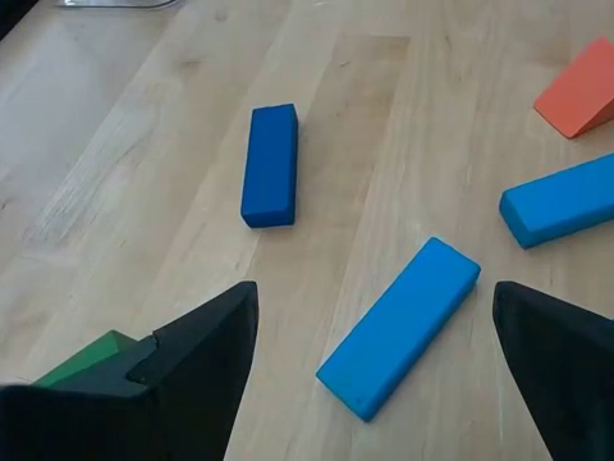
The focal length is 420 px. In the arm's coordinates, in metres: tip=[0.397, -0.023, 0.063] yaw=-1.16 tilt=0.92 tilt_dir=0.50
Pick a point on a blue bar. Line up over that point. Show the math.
Blue bar: pixel (399, 328)
Where the gripper would land: (379, 363)
Error right in the picture ≈ 0.008 m
Error up in the picture ≈ 0.014 m
Picture right, in the arm's axes = (cos(yaw), sin(yaw)) = (cos(-1.16), sin(-1.16)) = (0.399, -0.917)
Picture up, in the arm's axes = (-sin(yaw), cos(yaw)) = (0.917, 0.399)
Move = error right × picture right + error up × picture up = 0.008 × (0.399, -0.917) + 0.014 × (0.917, 0.399) = (0.016, -0.002) m
Goal = tip + move = (0.397, -0.023) + (0.016, -0.002) = (0.413, -0.025) m
Distance to move = √(0.016² + (-0.002)²) = 0.016 m
Lined up to begin with (within 0.02 m)? 0.016 < 0.02, so yes
